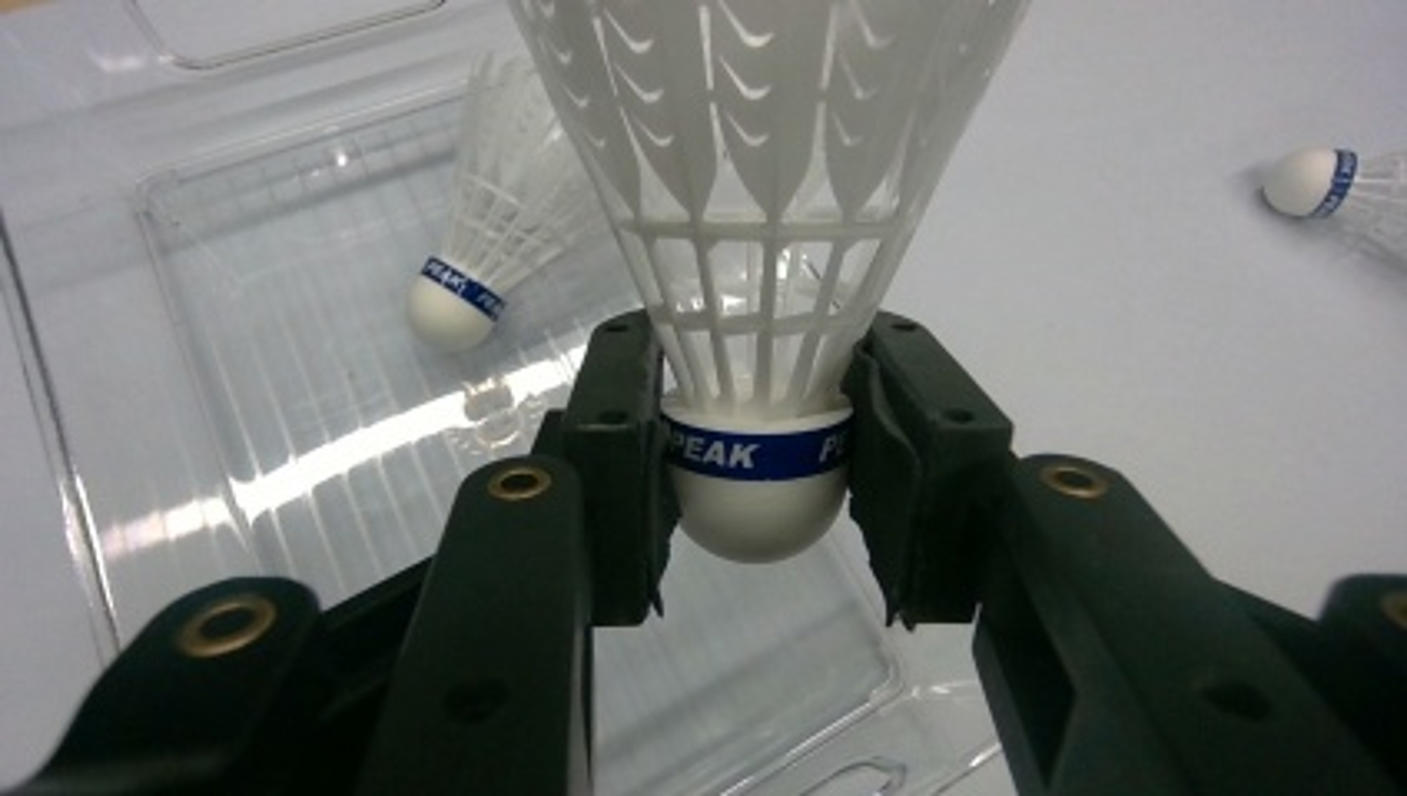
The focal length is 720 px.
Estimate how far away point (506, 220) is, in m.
0.204
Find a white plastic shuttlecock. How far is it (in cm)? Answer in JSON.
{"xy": [525, 207], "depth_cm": 20.3}
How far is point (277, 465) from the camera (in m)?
0.209
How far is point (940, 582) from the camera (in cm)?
8.3
